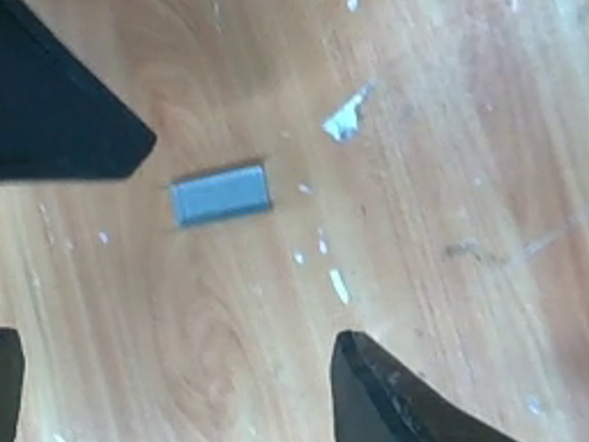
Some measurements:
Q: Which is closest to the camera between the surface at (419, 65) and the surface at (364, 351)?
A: The surface at (364, 351) is nearer the lens.
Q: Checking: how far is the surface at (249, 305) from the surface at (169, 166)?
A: Estimated: 4.6 cm.
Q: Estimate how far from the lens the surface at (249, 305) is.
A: 24.5 cm, roughly.
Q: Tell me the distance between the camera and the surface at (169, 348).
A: 25.9 cm.
